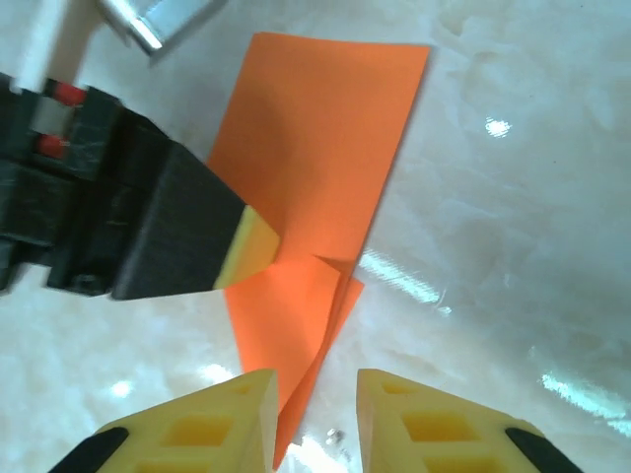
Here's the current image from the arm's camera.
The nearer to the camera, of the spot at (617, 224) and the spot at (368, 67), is the spot at (617, 224).
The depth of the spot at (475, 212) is 156 millimeters.
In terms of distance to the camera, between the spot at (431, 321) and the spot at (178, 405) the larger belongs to the spot at (431, 321).
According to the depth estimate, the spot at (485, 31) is 163 millimeters from the camera.
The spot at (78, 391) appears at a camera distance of 218 millimeters.
